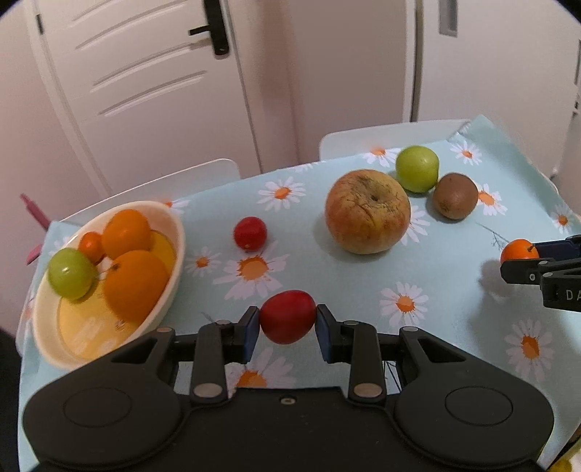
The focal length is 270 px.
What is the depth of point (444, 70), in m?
0.336
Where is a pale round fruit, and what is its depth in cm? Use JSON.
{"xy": [368, 205], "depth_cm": 19.4}
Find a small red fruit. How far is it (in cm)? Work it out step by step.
Pixel: (251, 228)
Edge pixels: (250, 216), (250, 251)
Size in the image = 251 - 216 = 35 px
Actual size ≈ 3.3 cm
Distance from the camera = focal length · actual size / size in the image = 270 · 3.3 / 35 = 25.5 cm
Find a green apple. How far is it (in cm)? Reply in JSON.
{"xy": [71, 274], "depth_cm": 20.5}
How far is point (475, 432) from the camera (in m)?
0.038
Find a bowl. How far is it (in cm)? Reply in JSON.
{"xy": [164, 222], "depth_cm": 26.3}
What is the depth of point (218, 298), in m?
0.225
